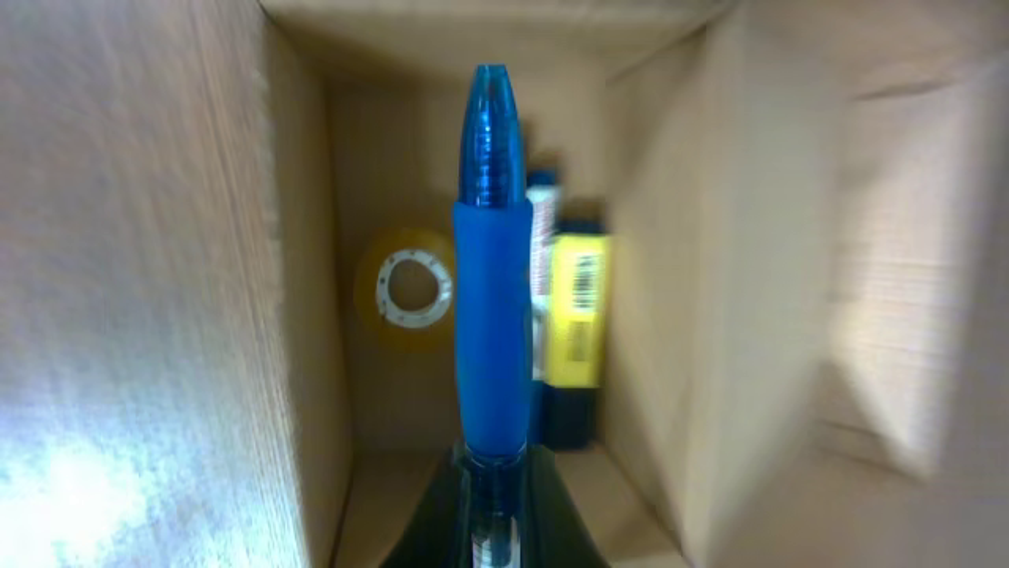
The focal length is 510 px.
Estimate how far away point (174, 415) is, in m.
0.24
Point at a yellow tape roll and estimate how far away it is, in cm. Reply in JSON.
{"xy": [412, 328], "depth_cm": 24.2}
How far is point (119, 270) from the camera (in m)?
0.23
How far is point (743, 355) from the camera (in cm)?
18.9
